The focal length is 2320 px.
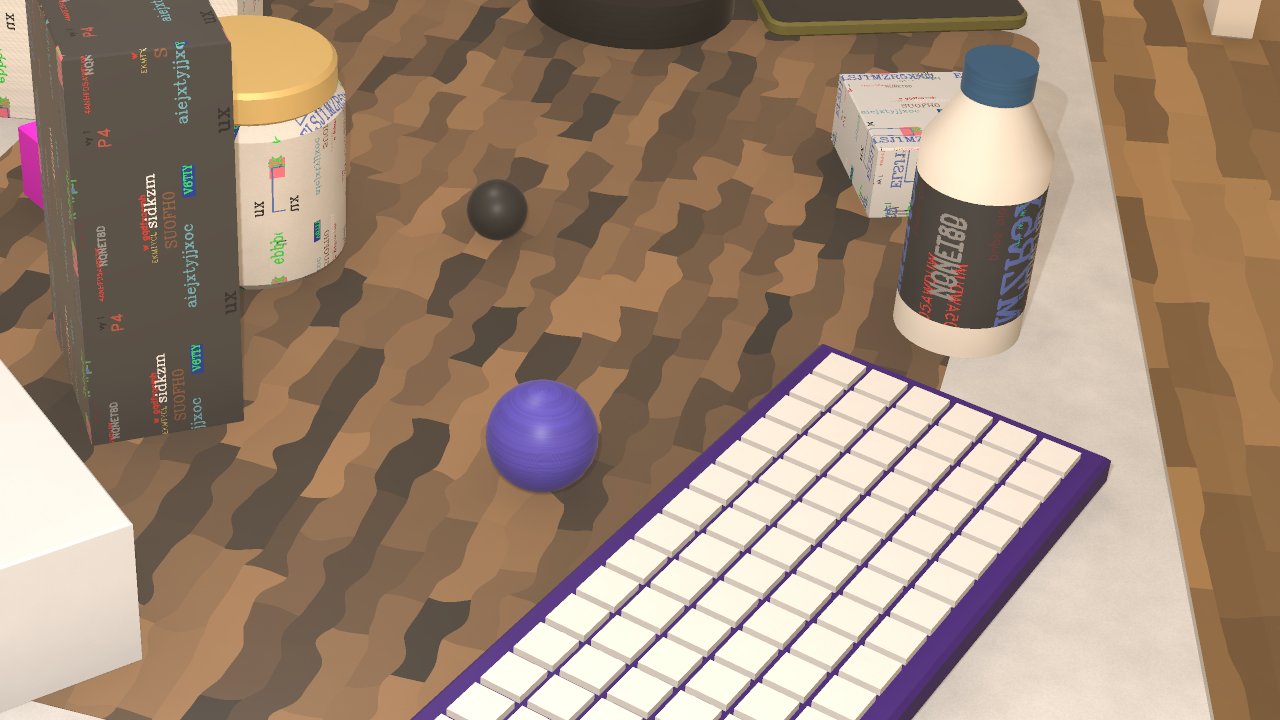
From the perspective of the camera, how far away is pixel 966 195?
0.938 metres

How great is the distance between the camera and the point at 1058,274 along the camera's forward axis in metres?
1.042

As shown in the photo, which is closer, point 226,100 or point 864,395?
point 226,100

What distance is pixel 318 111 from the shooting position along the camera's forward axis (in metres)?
0.956

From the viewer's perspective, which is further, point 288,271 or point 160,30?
point 288,271

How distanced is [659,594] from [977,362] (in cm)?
22.9

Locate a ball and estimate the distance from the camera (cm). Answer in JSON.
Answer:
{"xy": [497, 209], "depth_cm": 101.4}

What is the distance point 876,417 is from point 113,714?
1.047ft

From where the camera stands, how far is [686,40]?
3.943 ft

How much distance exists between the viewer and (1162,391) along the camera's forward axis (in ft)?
8.448

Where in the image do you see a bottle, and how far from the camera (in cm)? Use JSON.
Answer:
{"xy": [976, 211], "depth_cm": 94.0}

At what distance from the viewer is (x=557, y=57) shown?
3.879ft

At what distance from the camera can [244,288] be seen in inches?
38.71

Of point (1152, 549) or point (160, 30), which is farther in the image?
point (1152, 549)

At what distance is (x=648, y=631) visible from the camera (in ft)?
2.613

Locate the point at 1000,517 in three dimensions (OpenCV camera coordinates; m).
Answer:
(0.135, 0.059, 0.867)

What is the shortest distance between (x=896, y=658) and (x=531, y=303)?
26.9 centimetres

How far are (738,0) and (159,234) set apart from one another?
19.24 inches

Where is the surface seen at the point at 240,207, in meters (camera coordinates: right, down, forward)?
(-0.165, -0.063, 0.956)
